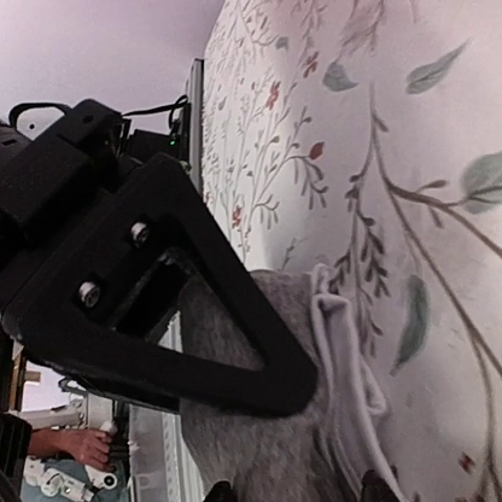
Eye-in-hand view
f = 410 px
Q1. Please say distance from gripper finger tip until the grey cloth at pixel <297, 501>. [mm] Answer in JSON.
A1. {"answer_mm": 2}

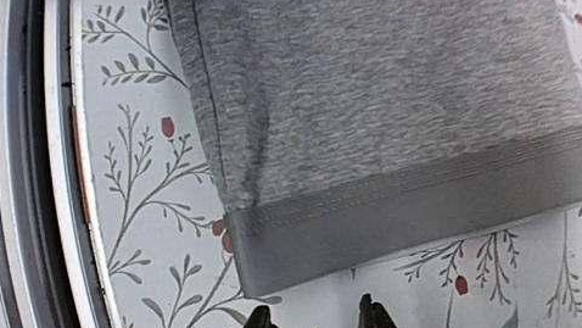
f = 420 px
Q2. Please say distance from gripper finger tip until the grey fabric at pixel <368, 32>. [mm] Answer in JSON.
A2. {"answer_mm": 116}

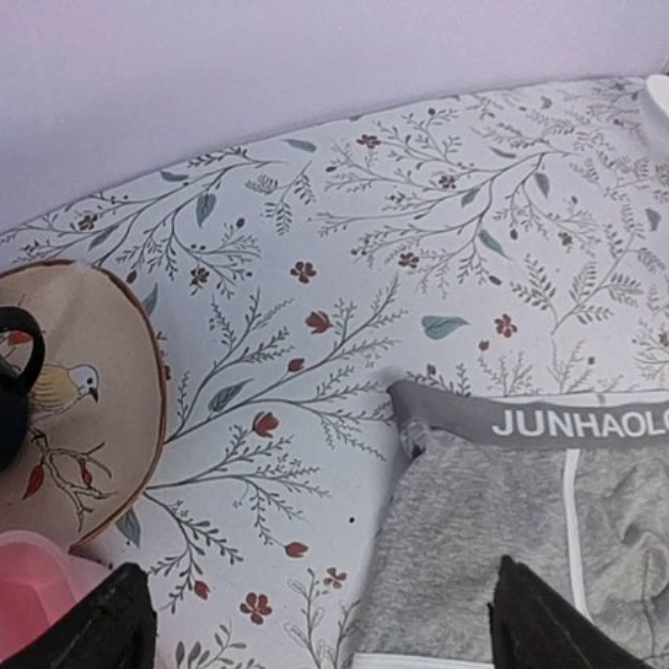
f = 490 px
Q3. Please say distance from gripper finger tip until the underwear. [mm] Answer in JSON.
A3. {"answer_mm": 280}

